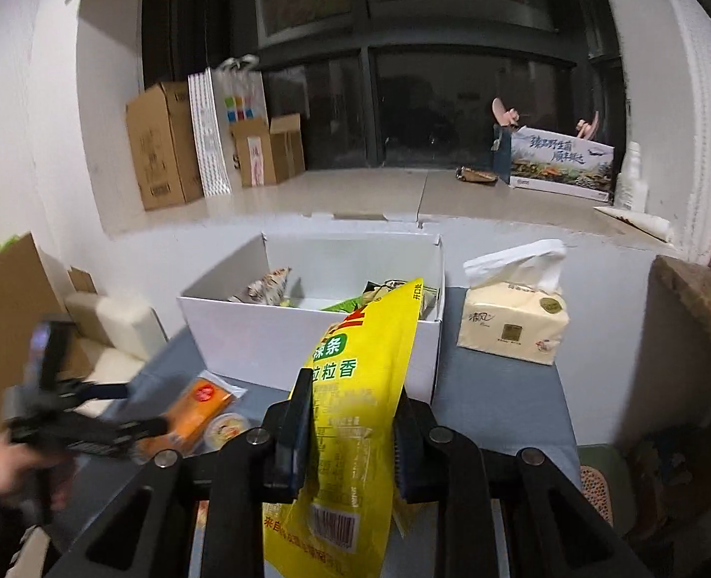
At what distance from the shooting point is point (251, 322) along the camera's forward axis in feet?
0.953

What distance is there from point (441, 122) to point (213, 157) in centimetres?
71.2

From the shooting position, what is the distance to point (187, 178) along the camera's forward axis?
2.561ft

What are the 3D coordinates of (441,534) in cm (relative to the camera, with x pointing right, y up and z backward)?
(1.8, -4.8, -4.4)

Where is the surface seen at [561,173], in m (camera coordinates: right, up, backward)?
(0.516, 0.292, -0.599)

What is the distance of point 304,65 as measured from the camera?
0.851 metres

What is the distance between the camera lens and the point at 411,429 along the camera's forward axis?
0.081 meters

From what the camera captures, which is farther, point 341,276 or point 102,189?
point 102,189

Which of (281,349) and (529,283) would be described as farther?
(529,283)

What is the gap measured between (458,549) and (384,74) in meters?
1.081

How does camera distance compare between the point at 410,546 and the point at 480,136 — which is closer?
the point at 410,546

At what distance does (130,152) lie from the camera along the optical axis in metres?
0.740

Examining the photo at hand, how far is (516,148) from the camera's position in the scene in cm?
61.0

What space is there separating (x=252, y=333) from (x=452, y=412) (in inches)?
8.88

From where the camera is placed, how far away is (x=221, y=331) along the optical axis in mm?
313

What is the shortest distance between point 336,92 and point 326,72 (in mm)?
86

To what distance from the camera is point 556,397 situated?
28.6 cm

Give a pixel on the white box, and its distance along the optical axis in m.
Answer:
(272,333), 0.290 m
